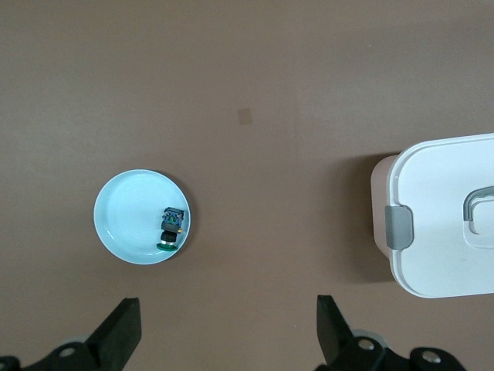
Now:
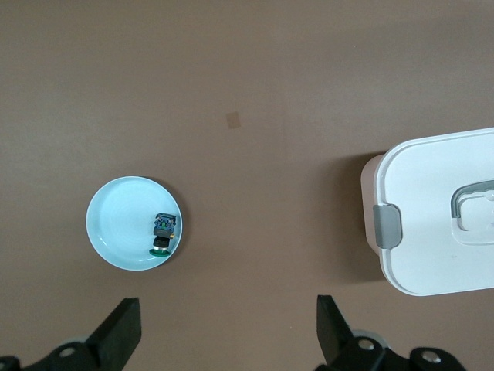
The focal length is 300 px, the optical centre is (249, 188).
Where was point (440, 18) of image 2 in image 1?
[456, 20]
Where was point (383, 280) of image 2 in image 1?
[390, 281]
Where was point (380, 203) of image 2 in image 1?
[392, 204]
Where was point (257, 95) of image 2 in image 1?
[270, 92]
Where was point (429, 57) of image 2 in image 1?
[444, 59]
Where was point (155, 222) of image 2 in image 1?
[163, 217]
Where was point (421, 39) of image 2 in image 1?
[436, 41]
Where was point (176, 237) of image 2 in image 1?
[183, 232]
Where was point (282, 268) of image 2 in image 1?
[288, 266]
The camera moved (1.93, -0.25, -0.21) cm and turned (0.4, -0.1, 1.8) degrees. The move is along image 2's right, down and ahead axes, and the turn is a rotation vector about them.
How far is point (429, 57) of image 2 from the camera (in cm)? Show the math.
Same point in image 1: (444, 59)
Lens distortion: small
With the camera's turn undone = (444, 59) rotated by (-0.4, 0.1, -1.8) degrees = (440, 55)
Disparity in x = 440 - 429 = 11 px
Pixels from centre = 440 - 249 = 191 px
Depth = (focal length * move right - pixels from centre * move ahead) / disparity = (300 * 1.93 - 191 * (-0.21)) / 11 = (579 - (-40.11)) / 11 = 619.11 / 11 = 56.3 cm
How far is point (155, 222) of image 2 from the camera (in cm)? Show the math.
Same point in image 1: (163, 217)
Lens distortion: small
With the camera's turn undone = (163, 217) rotated by (-0.4, 0.1, -1.8) degrees = (164, 222)
Disparity in x = 164 - 155 = 9 px, too small to triangulate
Estimated depth ≈ 56.1 cm
